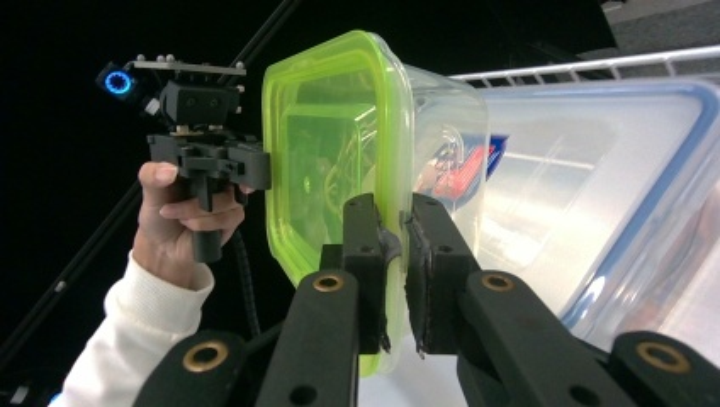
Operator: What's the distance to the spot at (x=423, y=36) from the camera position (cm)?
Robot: 125 cm.
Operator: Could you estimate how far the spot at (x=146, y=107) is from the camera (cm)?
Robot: 101 cm from the camera.
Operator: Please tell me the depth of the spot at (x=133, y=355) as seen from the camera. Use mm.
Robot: 364 mm, roughly.
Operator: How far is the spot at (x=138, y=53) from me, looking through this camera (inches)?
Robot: It's roughly 38 in from the lens.
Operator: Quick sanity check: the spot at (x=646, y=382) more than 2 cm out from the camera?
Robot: Yes
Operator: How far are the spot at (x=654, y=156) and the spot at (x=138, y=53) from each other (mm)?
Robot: Around 1151 mm.
